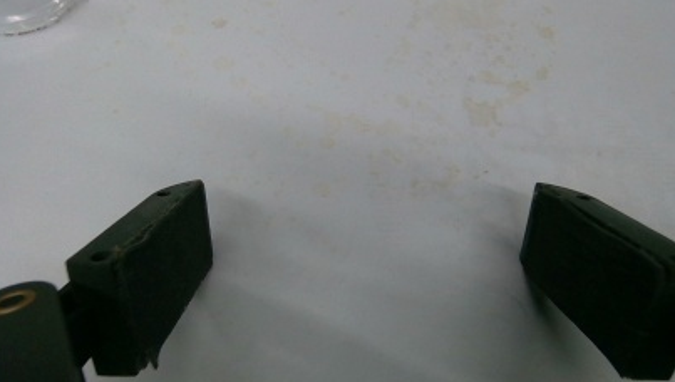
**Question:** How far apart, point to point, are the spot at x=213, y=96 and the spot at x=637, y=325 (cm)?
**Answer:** I'd say 12.5 cm.

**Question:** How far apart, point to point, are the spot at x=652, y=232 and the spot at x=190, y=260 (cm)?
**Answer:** I'd say 9.0 cm.

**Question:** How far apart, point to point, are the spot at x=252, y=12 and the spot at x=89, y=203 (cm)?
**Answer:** I'd say 9.1 cm.

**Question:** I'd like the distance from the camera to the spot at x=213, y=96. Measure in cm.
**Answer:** Its depth is about 12.4 cm.

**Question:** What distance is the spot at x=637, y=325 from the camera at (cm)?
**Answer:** 6.2 cm.

